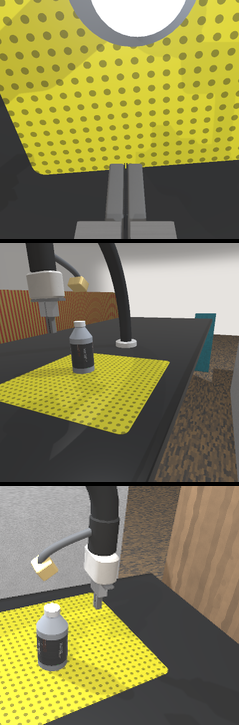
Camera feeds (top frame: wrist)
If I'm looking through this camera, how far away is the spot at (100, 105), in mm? 253 mm
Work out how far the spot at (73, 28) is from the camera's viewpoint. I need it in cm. 21.0 cm
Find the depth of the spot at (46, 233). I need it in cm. 38.9 cm
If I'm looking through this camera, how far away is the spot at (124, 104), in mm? 253 mm
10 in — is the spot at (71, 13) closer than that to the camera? yes
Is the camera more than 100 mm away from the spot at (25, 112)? yes
